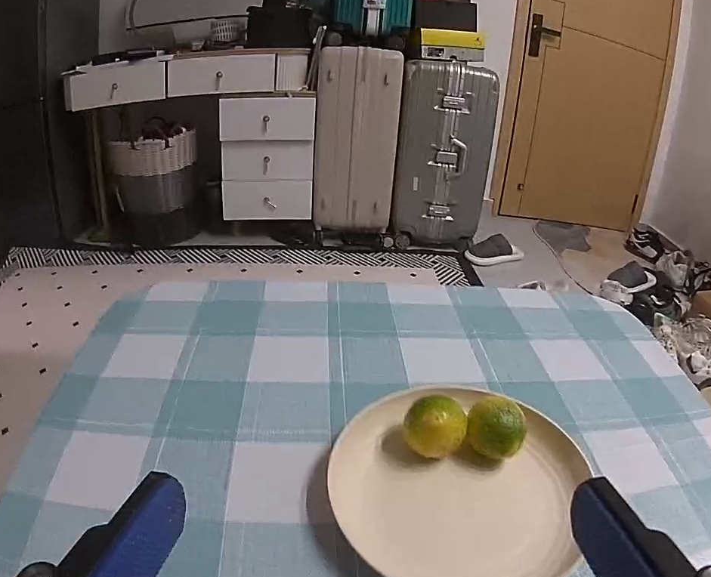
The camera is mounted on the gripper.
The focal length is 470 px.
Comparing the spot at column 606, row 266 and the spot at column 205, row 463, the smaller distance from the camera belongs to the spot at column 205, row 463.
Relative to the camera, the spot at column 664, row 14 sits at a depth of 2.04 meters.
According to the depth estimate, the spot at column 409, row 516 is 0.33 meters from the camera.
